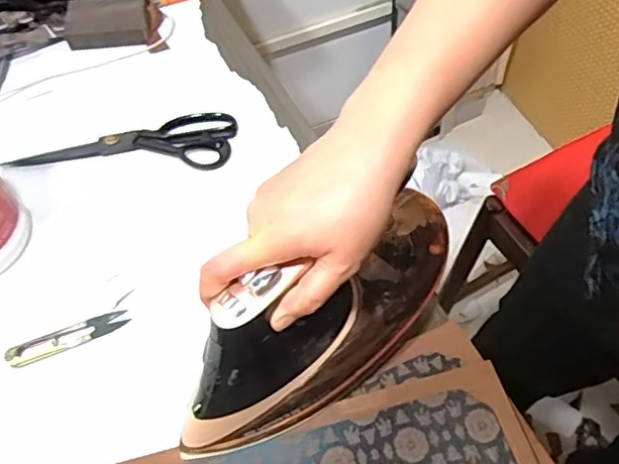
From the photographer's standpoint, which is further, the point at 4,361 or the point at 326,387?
the point at 4,361

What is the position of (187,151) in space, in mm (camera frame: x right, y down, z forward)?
(-135, -89, 663)

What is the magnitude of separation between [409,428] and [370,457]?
3.6 centimetres

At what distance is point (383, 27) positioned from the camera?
1.423 metres

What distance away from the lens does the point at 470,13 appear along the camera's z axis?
1.095 feet

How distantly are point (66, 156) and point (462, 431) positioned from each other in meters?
0.510

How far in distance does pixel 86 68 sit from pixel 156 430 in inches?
19.25

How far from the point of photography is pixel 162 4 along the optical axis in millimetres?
844

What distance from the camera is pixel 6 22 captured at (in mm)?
825

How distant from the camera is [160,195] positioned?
635 millimetres

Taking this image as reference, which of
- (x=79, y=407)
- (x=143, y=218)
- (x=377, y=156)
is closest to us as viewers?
(x=377, y=156)

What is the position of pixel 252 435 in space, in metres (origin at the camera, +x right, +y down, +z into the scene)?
(-0.039, 0.143, 0.419)

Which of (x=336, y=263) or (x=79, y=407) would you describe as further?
(x=79, y=407)

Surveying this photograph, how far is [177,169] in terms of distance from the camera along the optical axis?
0.656 m

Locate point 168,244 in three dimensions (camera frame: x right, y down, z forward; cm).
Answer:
(-13.9, 1.2, 59.3)

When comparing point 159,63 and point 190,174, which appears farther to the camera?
point 159,63

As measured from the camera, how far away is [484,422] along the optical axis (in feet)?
1.408

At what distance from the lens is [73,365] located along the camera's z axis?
20.85 inches

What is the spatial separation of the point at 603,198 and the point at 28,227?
55.2cm

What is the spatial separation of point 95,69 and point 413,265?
53.5 centimetres

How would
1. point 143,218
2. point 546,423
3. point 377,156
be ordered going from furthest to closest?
point 546,423 > point 143,218 > point 377,156

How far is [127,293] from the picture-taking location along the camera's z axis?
1.854 feet

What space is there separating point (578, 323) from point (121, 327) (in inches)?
22.29
